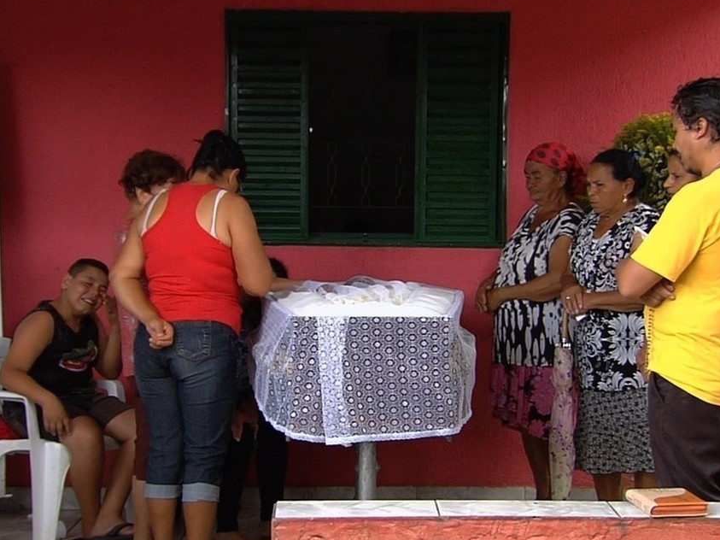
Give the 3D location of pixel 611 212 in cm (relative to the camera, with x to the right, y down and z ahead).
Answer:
(91, -21, 372)

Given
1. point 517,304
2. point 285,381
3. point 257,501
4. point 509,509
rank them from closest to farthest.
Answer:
1. point 509,509
2. point 285,381
3. point 517,304
4. point 257,501

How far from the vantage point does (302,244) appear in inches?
183

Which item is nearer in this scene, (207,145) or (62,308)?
(207,145)

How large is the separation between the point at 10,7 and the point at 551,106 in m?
2.44

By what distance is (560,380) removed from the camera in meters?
3.86

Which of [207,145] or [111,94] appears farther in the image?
[111,94]

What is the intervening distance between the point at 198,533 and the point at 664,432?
1.60 m

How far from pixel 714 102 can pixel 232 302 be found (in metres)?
1.67

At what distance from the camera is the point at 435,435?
10.9ft

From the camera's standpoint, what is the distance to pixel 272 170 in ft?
15.3

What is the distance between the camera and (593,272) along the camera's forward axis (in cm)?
369

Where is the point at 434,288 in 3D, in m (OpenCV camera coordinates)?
(0.29, 0.07, 3.94)

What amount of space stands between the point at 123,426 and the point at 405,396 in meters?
1.47

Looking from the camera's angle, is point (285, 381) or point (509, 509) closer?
point (509, 509)

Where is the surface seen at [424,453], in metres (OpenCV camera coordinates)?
(0.30, 0.85, 4.77)

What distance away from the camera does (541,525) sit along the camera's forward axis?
2545 millimetres

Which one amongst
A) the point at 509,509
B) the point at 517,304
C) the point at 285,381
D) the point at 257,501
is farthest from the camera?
the point at 257,501

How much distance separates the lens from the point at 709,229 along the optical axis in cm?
264

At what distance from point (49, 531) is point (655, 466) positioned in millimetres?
2370

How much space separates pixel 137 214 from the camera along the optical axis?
390 centimetres

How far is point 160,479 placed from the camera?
347 cm

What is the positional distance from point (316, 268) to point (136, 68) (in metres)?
1.20
